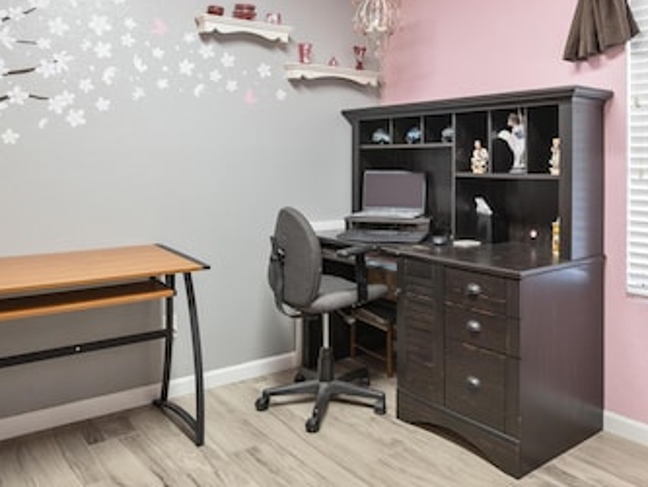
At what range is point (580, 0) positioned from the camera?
2.73 meters

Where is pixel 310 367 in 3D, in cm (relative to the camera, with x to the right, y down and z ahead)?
(-6, 76, 389)

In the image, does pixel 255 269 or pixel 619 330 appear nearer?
pixel 619 330

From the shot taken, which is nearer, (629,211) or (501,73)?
(629,211)

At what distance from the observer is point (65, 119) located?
3.12m

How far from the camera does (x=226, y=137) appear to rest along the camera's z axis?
3.58 meters

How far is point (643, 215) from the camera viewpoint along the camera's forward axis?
267cm

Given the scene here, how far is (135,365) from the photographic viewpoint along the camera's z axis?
347cm

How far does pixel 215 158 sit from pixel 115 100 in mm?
615

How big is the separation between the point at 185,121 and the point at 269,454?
182cm

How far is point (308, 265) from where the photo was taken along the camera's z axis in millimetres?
2923

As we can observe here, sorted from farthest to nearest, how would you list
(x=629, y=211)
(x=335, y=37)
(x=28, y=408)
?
(x=335, y=37) → (x=28, y=408) → (x=629, y=211)

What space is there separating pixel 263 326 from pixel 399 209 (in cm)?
111

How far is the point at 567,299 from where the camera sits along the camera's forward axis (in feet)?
8.73

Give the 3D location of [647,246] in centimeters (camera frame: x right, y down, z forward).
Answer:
(153, 2, 267)

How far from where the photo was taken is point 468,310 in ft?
8.83

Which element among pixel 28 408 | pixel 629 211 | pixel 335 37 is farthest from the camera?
pixel 335 37

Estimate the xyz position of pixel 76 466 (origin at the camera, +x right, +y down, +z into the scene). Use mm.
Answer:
(-1049, 951, 2858)

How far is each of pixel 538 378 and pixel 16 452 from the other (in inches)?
93.3

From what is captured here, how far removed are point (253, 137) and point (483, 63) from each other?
1.45 m

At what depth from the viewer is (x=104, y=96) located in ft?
10.5

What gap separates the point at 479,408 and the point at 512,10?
6.94 feet

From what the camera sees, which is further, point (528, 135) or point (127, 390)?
point (127, 390)
